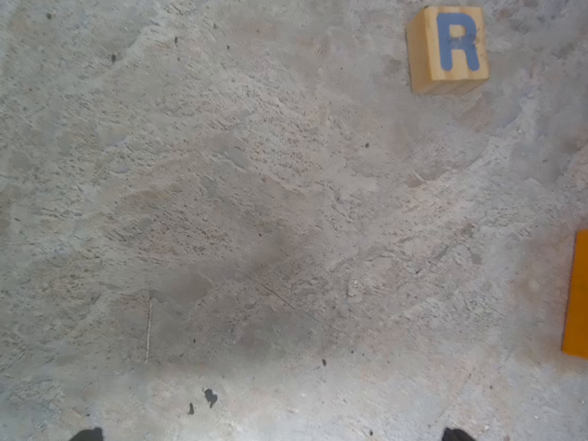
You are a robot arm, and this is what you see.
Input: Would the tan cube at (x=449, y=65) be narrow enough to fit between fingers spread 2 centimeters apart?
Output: no
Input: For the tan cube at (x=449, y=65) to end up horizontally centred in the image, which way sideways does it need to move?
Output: left
